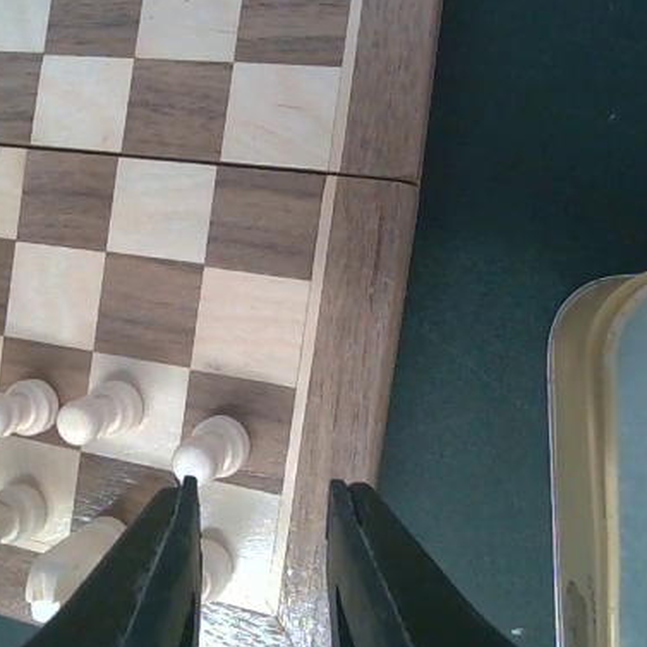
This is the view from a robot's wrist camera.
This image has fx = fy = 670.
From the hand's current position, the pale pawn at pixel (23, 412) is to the left.
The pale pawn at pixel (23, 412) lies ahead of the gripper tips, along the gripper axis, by 0.080 metres.
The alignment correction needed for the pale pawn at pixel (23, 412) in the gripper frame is 0.065 metres left and 0.041 metres down.
